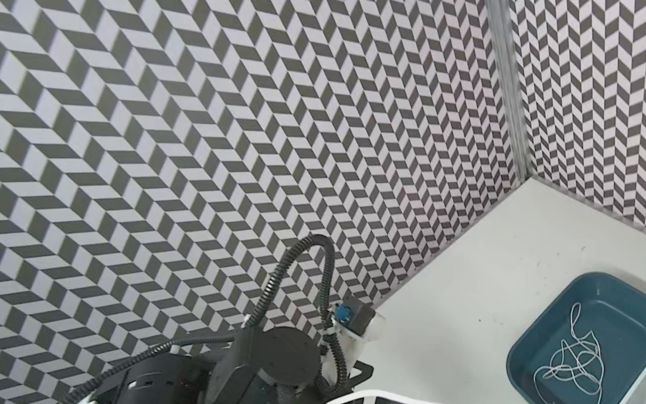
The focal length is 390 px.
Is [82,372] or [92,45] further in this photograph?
[82,372]

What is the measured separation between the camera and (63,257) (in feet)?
2.13

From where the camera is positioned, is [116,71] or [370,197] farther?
[370,197]

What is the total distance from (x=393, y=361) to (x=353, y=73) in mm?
504

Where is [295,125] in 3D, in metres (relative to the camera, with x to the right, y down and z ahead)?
(-0.034, -0.114, 0.688)

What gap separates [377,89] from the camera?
70.8 cm

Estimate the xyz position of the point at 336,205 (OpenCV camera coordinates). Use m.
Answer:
(0.033, 0.008, 0.765)

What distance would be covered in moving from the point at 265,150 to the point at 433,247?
418mm

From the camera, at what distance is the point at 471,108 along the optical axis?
783mm

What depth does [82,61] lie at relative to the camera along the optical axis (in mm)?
576

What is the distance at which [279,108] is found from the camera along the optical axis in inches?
26.33

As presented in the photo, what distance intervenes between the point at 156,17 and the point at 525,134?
2.310 feet

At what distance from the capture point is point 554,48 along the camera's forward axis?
64.6 cm

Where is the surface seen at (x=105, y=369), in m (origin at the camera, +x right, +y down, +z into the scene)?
(-0.317, 0.245, 0.732)

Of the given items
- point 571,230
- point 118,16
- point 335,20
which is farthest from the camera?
point 571,230

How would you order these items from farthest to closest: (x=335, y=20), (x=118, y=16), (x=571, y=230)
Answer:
(x=571, y=230)
(x=335, y=20)
(x=118, y=16)

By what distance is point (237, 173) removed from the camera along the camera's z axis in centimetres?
68.6

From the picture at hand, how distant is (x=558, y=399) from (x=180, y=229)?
635mm

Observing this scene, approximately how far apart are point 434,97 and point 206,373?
581 mm

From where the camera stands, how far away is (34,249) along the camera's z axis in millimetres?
636

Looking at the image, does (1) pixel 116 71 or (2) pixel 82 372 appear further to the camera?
(2) pixel 82 372

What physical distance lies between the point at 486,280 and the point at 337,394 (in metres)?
0.48

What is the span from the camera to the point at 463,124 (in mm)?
791
